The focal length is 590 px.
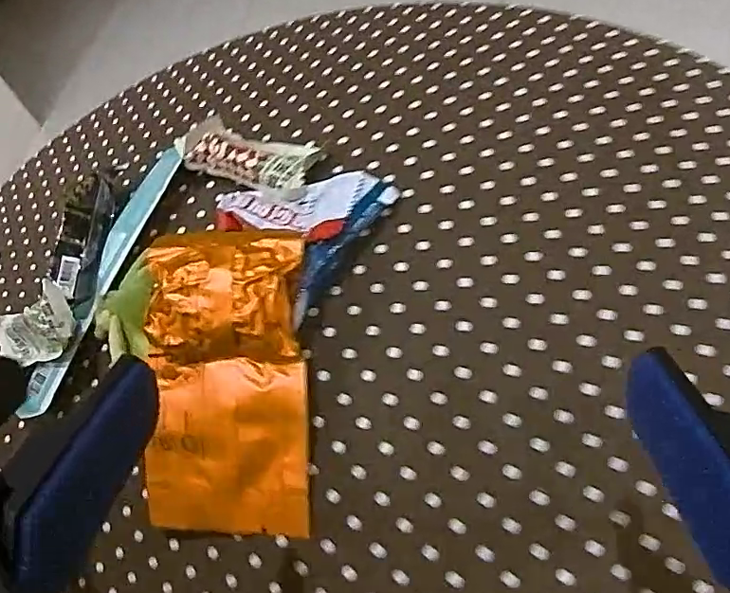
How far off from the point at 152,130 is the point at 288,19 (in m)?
1.46

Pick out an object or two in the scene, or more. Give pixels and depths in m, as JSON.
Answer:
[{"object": "orange foil bag", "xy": [229, 394], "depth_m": 0.191}]

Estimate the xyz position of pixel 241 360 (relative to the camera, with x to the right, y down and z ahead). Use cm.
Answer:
(-4.2, 2.2, 19.5)

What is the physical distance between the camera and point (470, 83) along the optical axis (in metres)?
0.24

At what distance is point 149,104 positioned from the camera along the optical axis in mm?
308

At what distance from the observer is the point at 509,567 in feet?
0.50

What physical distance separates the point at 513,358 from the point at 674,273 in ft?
0.20

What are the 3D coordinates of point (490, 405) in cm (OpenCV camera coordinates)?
(3.8, 3.5, 17.6)

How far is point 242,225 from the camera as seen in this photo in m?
0.22

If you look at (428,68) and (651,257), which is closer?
(651,257)

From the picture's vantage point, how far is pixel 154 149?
0.28m

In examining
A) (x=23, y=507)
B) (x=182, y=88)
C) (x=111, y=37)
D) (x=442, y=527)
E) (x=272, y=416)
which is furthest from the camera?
(x=111, y=37)

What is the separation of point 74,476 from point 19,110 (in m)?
1.95

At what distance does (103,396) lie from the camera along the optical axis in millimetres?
99

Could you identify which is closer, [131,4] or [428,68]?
[428,68]

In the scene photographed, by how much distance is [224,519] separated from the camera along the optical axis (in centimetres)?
18.0

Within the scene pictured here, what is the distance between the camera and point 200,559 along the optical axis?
17.8cm
